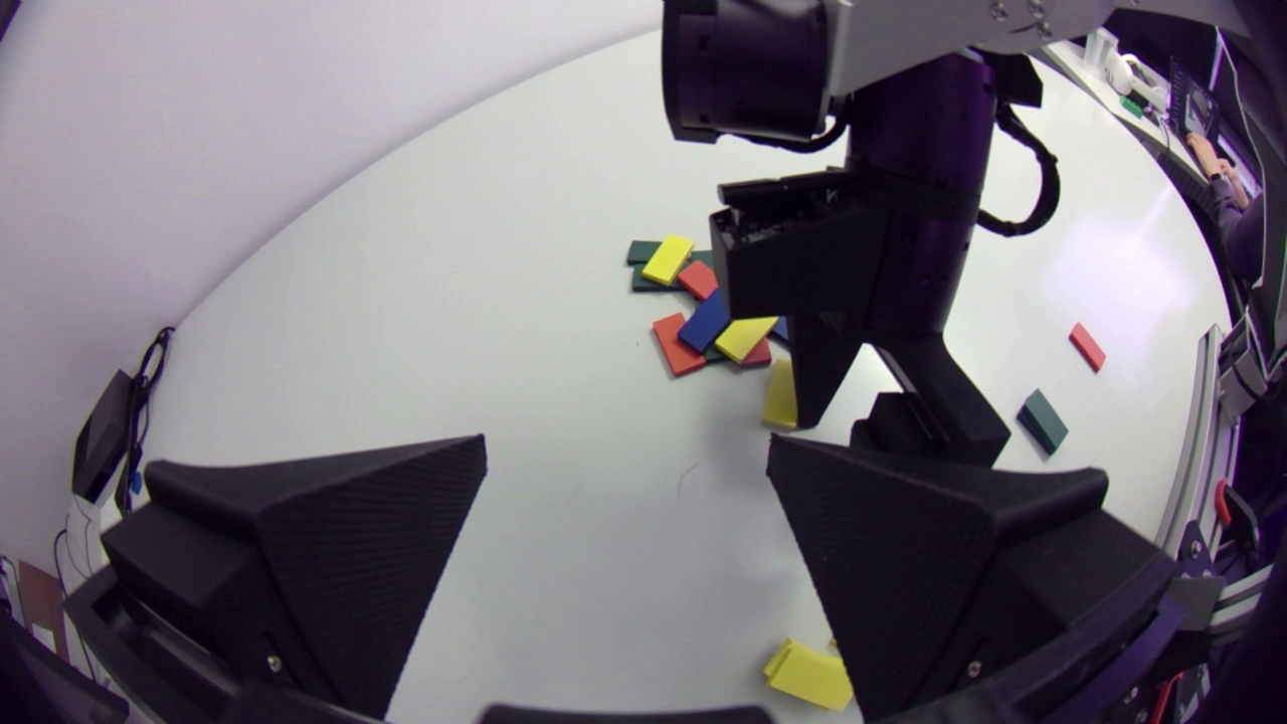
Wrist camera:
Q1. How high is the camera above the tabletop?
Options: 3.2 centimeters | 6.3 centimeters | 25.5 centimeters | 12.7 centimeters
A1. 25.5 centimeters

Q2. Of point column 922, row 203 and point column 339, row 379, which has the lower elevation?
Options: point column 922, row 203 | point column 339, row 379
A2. point column 339, row 379

